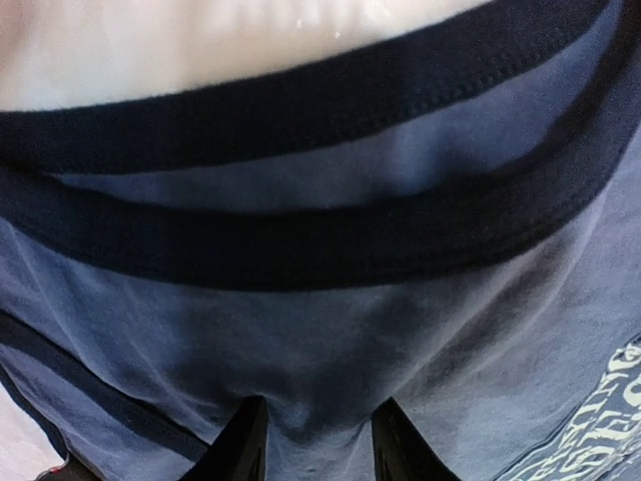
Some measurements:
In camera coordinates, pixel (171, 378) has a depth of 9 cm.
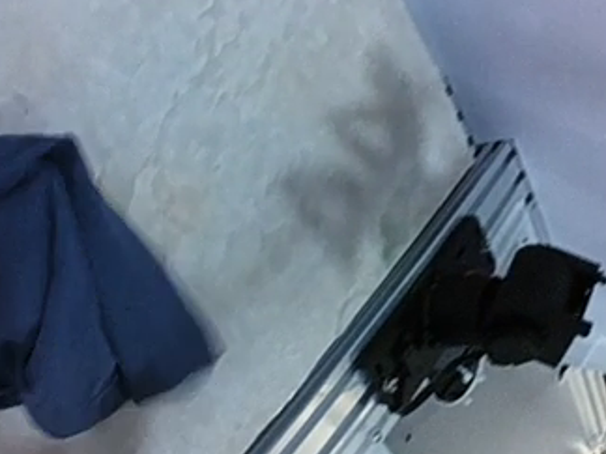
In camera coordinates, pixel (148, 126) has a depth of 38 cm.
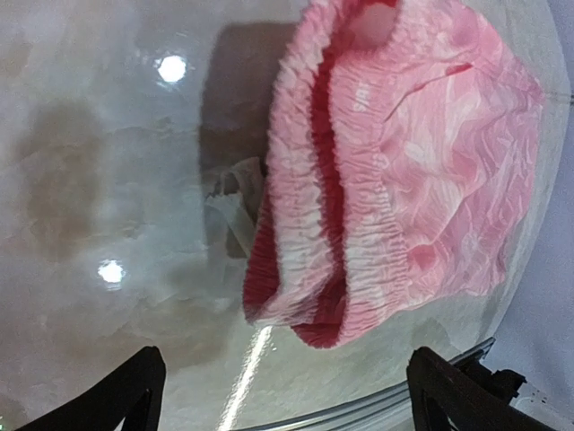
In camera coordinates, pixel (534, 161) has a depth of 40 cm.
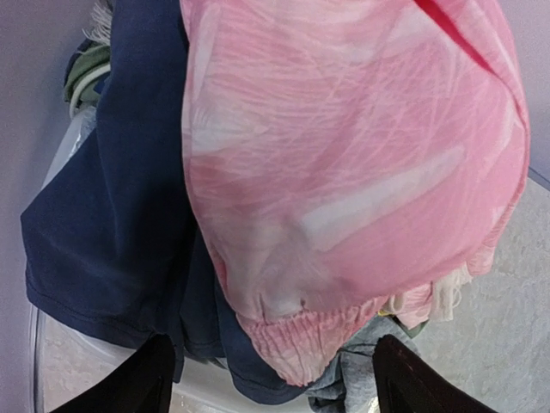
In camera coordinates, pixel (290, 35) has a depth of 7 cm.
